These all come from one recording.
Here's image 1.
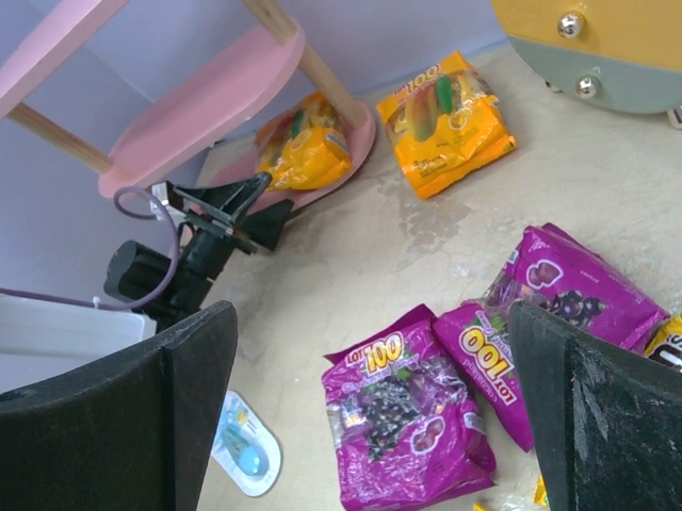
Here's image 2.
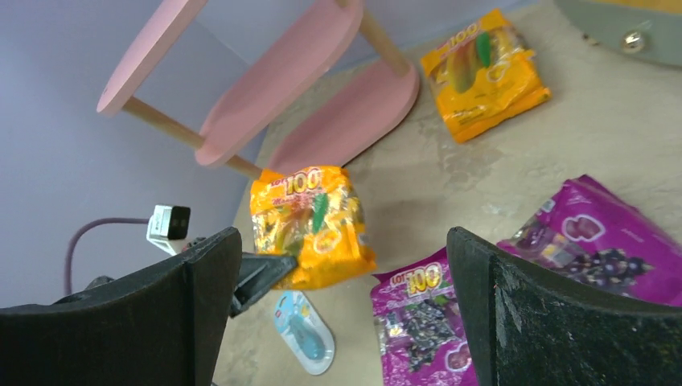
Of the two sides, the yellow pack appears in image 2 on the right.
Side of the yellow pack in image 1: right.
